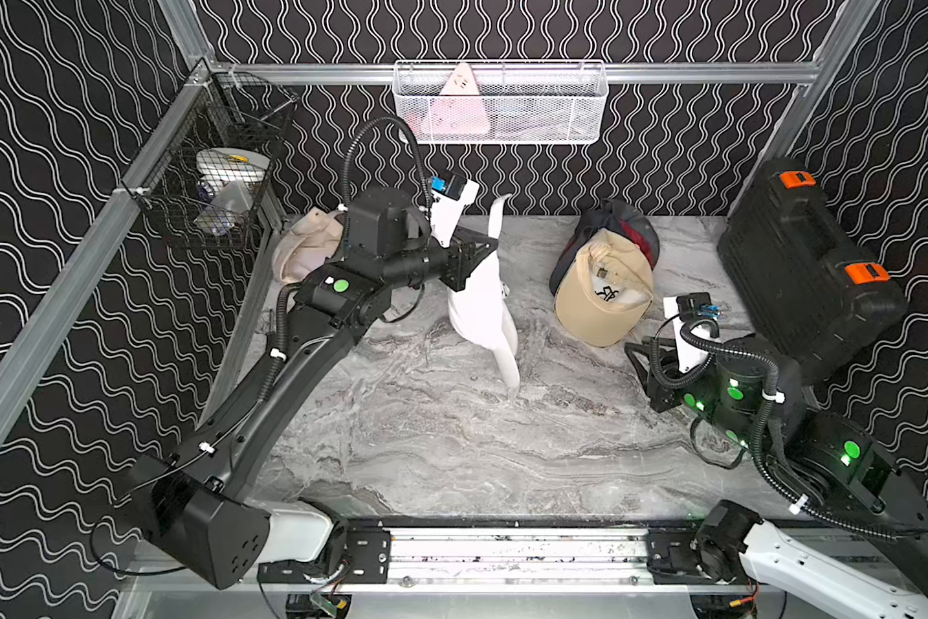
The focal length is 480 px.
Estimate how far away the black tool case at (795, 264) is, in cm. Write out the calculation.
Real size ≈ 24.5 cm
Opposite edges: (744, 298), (846, 231)
Size in the image = √((846 − 744)² + (298 − 231)²) = 122 px
Depth = focal length × real size / size in the image = 480 × 24.5 / 122 = 96.4 cm
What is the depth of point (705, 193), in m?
1.219
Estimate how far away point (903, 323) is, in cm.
75.3
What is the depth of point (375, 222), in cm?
51.0
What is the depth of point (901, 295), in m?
0.750
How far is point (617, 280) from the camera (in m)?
1.005
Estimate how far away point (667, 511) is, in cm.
80.9
